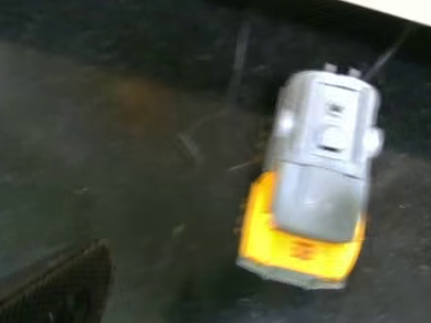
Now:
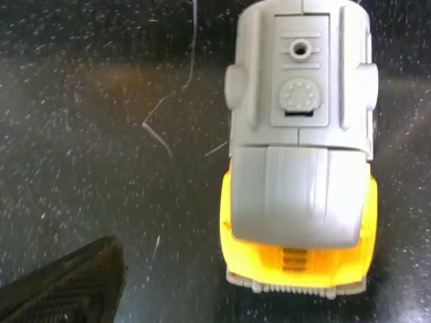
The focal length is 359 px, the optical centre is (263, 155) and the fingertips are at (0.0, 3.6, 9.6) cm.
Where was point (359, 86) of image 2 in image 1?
[369, 140]
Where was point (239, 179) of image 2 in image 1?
[283, 184]
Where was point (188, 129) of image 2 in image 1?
[217, 147]
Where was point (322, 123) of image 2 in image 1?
[343, 158]
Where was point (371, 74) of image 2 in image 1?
[376, 135]
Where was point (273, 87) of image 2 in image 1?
[315, 129]
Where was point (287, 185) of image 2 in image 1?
[316, 193]
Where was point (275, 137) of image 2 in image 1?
[311, 161]
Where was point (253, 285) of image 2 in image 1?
[261, 271]
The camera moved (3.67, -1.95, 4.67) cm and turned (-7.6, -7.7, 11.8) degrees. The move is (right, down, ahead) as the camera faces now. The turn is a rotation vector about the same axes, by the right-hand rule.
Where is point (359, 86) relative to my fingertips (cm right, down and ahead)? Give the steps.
In image 1: (369, 140)
Lens distortion: small
With the camera's turn undone = (369, 140) rotated by (7.6, 7.7, -11.8) degrees = (415, 62)
Parallax in x = 415 - 359 = 56 px
Pixels from centre = 415 - 263 = 152 px
Depth = (focal length * move right - pixels from centre * move ahead) / parallax = (359 * 3.67 - 152 * 4.67) / 56 = (1317.53 - 709.84) / 56 = 607.69 / 56 = 10.9 cm
Right of the camera = (x - centre x) * depth / focal length = (359 - 263) * 10.9 / 359 = 2.9 cm
Down from the camera = (y - centre y) * depth / focal length = (86 - 155) * 10.9 / 359 = -2.1 cm
Offset = (right, down, depth) - fingertips = (2.9, -2.1, 10.9) - (0.0, 3.6, 9.6) = (2.9, -5.7, 1.3) cm
Between the fingers? no
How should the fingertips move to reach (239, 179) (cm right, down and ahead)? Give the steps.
In image 1: (283, 184)
Lens distortion: small
With the camera's turn undone = (283, 184) rotated by (7.6, 7.7, -11.8) degrees = (332, 127)
Parallax in x = 332 - 239 = 93 px
Pixels from centre = 332 - 263 = 69 px
Depth = (focal length * move right - pixels from centre * move ahead) / parallax = (359 * 3.67 - 69 * 4.67) / 93 = (1317.53 - 322.23) / 93 = 995.3 / 93 = 10.7 cm
Right of the camera = (x - centre x) * depth / focal length = (239 - 263) * 10.7 / 359 = -0.7 cm
Down from the camera = (y - centre y) * depth / focal length = (179 - 155) * 10.7 / 359 = 0.7 cm
Offset = (right, down, depth) - fingertips = (-0.7, 0.7, 10.7) - (0.0, 3.6, 9.6) = (-0.7, -2.9, 1.1) cm
Between the fingers? no
